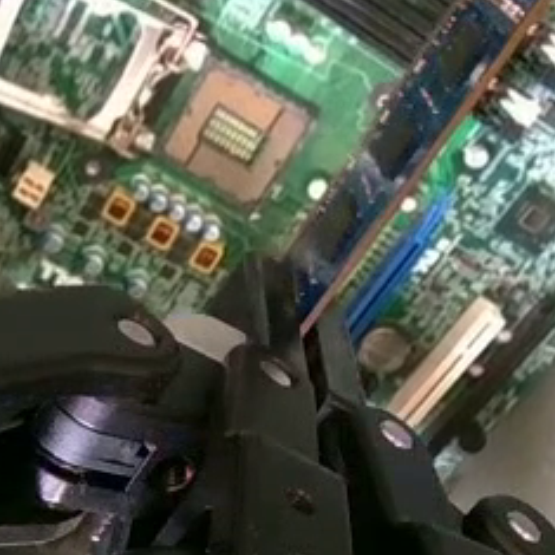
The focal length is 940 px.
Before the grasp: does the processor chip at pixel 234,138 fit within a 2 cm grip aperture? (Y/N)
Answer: N.
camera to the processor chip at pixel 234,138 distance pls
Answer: Approx. 0.330 m.
